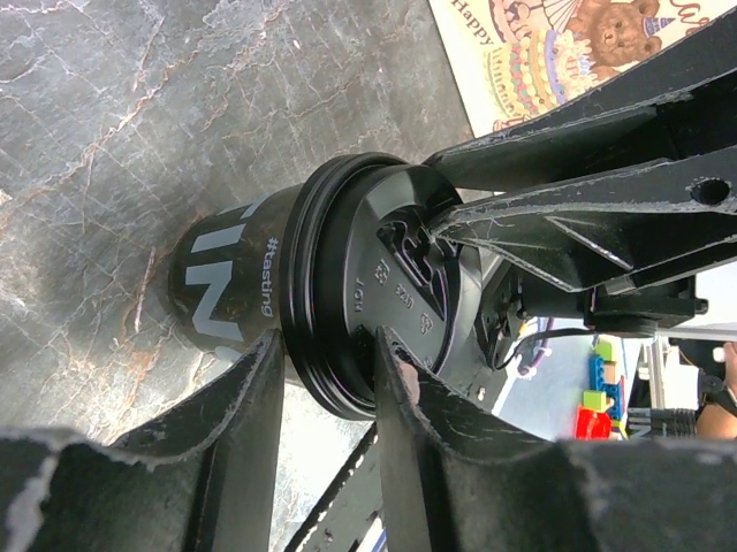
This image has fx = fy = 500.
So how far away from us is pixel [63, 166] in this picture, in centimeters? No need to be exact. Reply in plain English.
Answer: The camera is separated from pixel [63, 166] by 17 centimeters.
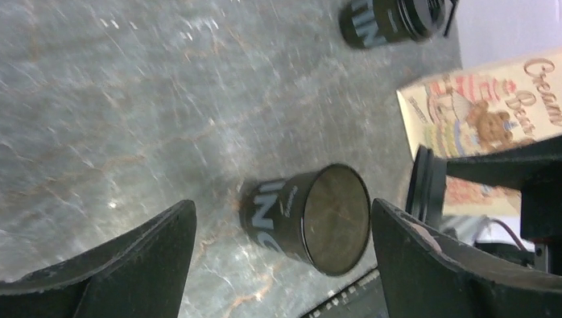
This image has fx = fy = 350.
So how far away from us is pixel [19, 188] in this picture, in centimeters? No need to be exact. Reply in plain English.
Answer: The camera is separated from pixel [19, 188] by 21 centimeters.
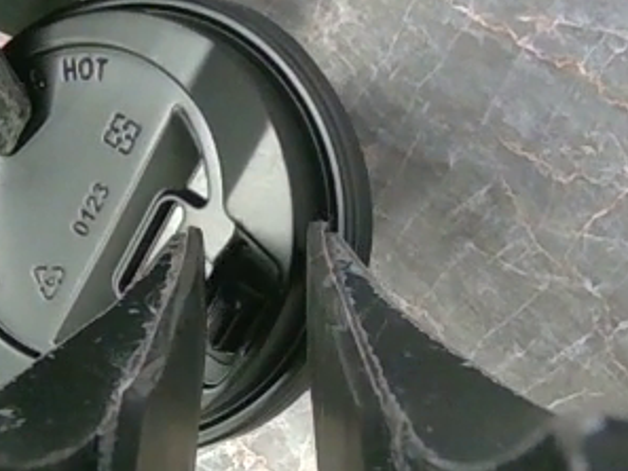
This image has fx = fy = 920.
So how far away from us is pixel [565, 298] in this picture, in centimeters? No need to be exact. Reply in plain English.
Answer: The camera is separated from pixel [565, 298] by 25 centimeters.
